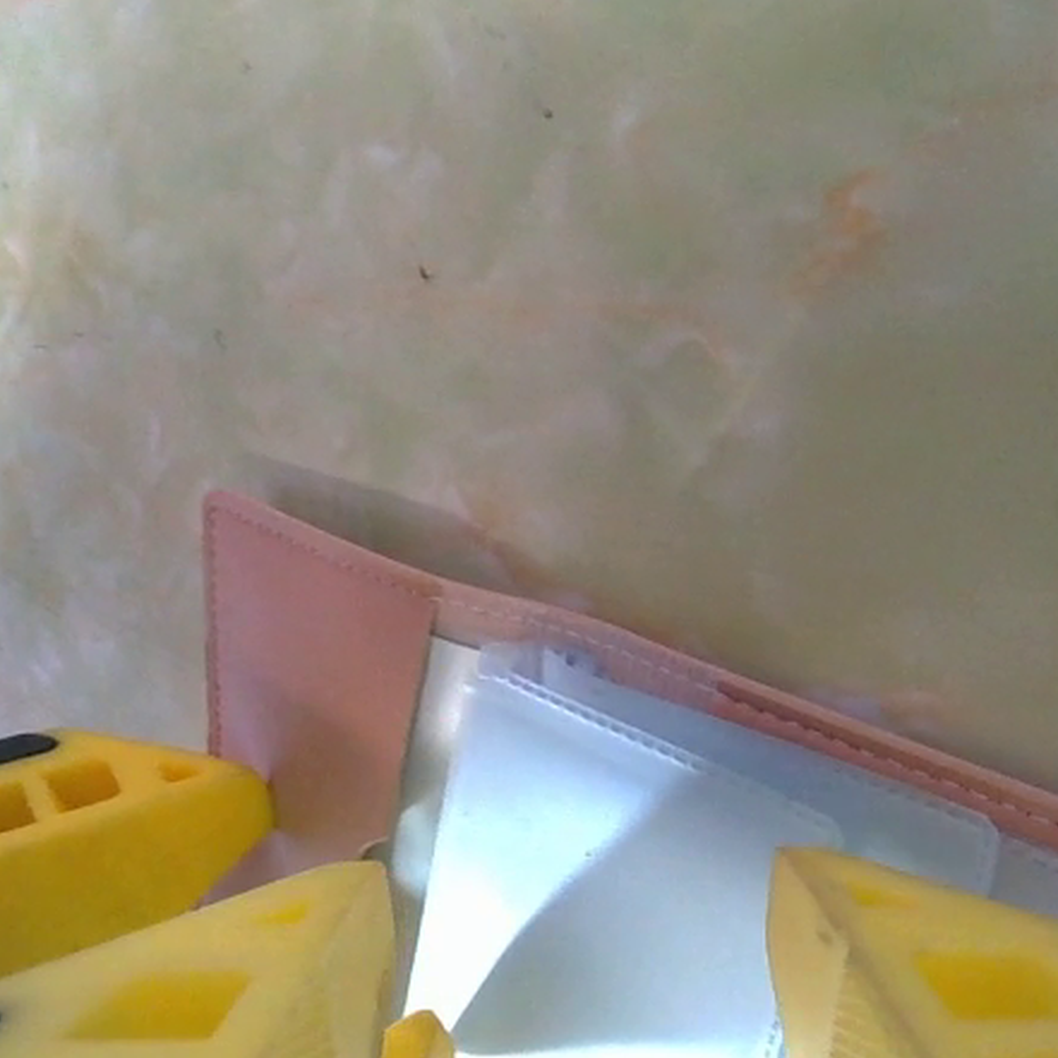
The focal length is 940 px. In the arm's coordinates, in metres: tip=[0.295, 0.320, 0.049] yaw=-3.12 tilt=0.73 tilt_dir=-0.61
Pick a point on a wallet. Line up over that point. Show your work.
Wallet: at (562, 780)
Spot straight below the gripper: (712, 816)
Gap right in the image ≈ -0.022 m
Gap up in the image ≈ 0.001 m
Image right, in the arm's axes = (cos(yaw), sin(yaw)) = (cos(-3.12), sin(-3.12)) = (-1.000, -0.022)
Image up, in the arm's axes = (-sin(yaw), cos(yaw)) = (0.022, -1.000)
Move = gap right × image right + gap up × image up = -0.022 × (-1.000, -0.022) + 0.001 × (0.022, -1.000) = (0.022, -0.001) m
New position = tip + move = (0.295, 0.320) + (0.022, -0.001) = (0.317, 0.319) m
Length of the move = √(0.022² + (-0.001)²) = 0.022 m
Lined up before the move (within 0.02 m)? 0.022 ≥ 0.02, so no
